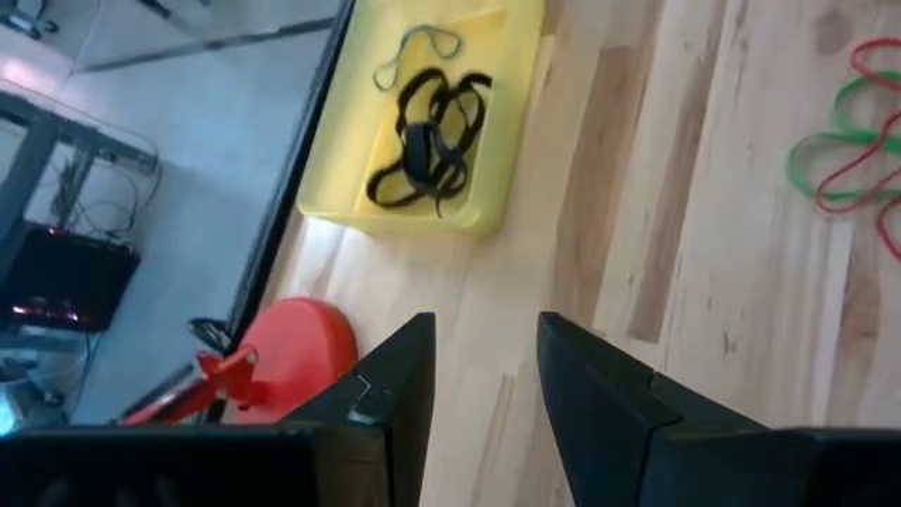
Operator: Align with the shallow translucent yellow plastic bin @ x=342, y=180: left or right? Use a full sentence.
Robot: Measured against the claw, the shallow translucent yellow plastic bin @ x=342, y=180 lies left.
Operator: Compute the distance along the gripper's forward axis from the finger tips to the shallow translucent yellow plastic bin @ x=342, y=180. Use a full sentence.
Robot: For the fingertips to be even with the shallow translucent yellow plastic bin @ x=342, y=180, the arm must advance 36.4 centimetres.
